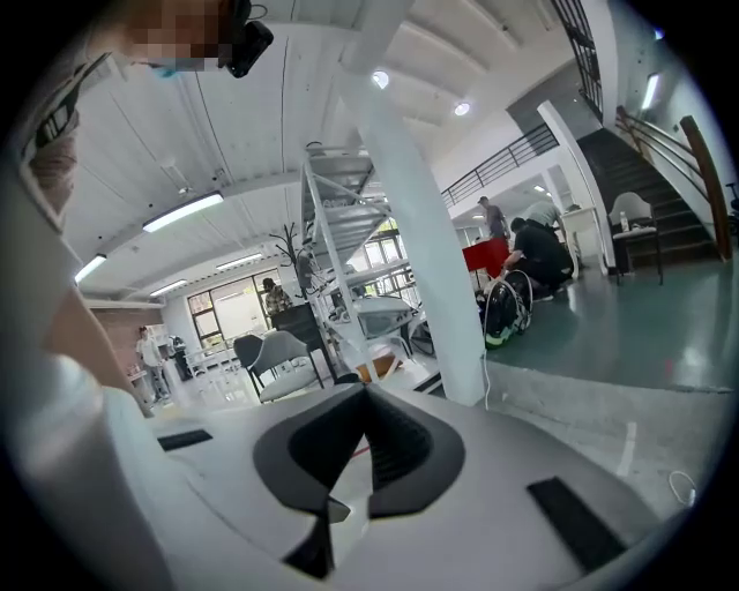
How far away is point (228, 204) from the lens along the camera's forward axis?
1.983 metres

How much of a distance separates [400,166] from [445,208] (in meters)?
0.344

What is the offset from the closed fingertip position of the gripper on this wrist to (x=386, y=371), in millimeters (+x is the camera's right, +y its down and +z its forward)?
(151, 548, 1182)

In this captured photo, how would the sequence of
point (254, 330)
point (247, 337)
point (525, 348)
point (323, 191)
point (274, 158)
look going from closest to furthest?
point (525, 348) < point (323, 191) < point (274, 158) < point (247, 337) < point (254, 330)

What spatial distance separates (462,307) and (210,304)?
598.3 centimetres

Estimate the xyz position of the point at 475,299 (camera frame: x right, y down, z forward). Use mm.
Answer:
(614, 31, 903)

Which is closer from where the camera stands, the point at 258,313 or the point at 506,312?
the point at 506,312

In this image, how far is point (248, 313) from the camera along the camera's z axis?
14.169ft

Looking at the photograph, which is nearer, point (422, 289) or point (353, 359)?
point (422, 289)

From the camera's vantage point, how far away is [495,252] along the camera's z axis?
1.856 metres

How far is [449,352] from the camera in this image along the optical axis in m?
0.899

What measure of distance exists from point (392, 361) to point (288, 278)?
163.02 inches

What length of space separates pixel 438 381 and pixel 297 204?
328.8 cm

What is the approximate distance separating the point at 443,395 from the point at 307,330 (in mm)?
1511

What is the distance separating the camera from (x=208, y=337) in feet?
13.003

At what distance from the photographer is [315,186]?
0.862 metres

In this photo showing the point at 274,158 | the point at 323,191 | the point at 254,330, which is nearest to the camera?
the point at 323,191

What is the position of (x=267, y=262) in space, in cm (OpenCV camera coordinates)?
(-276.9, -87.3, 437.7)

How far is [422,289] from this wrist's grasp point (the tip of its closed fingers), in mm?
919

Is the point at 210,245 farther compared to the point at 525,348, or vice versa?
the point at 210,245

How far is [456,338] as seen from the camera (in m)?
0.869

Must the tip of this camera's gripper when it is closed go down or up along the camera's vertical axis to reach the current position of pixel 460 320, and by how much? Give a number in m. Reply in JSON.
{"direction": "down", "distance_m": 0.088}

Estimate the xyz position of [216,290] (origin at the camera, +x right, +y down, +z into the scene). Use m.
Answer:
(-4.305, -0.111, 4.043)

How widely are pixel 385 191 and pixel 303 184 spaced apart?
0.605 metres

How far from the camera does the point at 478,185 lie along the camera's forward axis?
4.366 meters

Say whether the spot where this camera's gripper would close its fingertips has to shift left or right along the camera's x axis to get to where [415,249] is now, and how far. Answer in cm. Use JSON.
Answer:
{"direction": "right", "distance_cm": 26.7}

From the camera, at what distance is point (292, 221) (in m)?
3.269
